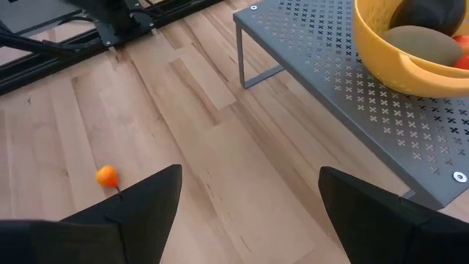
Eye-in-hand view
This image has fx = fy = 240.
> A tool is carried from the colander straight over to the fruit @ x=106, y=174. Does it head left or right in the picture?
left
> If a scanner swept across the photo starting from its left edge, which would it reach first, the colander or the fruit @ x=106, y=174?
the fruit
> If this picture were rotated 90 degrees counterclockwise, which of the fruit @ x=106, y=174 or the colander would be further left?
the colander
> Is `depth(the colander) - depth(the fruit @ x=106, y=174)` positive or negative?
negative
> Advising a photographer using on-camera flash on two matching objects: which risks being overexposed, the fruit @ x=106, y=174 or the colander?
the colander
